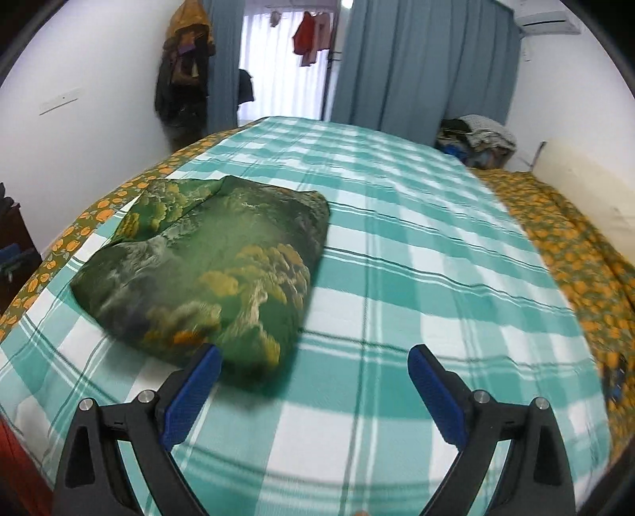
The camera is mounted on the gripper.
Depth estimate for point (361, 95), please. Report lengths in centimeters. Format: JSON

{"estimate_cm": 170.3}

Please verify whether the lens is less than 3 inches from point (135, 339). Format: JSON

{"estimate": false}

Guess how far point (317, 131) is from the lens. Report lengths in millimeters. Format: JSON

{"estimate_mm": 1113}

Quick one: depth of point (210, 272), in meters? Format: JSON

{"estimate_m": 0.226}

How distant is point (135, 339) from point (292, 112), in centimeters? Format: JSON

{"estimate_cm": 299.9}

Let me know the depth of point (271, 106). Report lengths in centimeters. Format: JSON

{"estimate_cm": 242.2}

